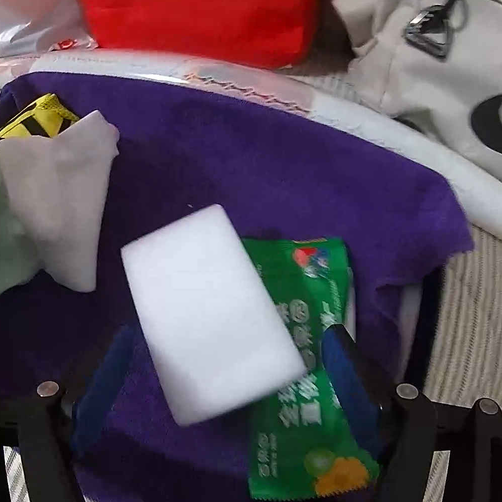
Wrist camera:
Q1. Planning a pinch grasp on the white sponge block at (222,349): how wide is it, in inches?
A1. 1.9 in

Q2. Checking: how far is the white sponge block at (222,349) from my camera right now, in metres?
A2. 0.102 m

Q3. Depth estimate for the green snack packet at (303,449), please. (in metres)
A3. 0.101 m

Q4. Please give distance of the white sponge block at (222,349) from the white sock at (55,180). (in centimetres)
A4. 11.2 cm

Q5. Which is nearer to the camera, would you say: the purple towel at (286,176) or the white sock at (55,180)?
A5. the white sock

